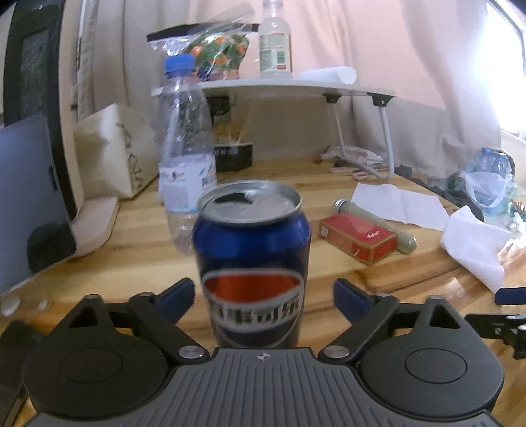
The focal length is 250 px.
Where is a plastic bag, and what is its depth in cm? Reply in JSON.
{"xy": [218, 42], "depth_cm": 33.7}
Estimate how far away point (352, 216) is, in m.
0.314
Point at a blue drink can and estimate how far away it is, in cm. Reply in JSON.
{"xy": [251, 229], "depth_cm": 10.7}
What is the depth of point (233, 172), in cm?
61.1
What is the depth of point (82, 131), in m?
0.365
